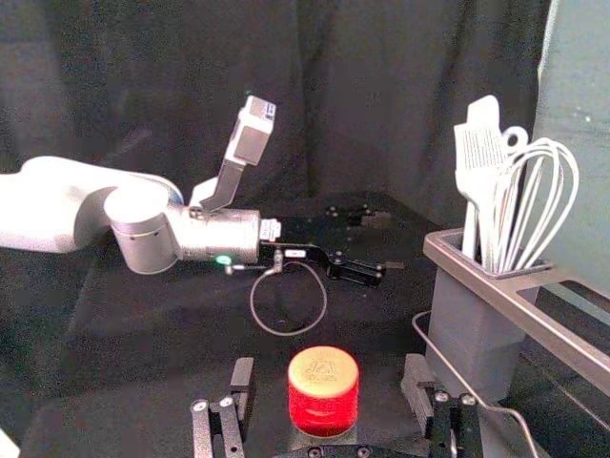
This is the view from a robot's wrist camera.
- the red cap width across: 29 mm.
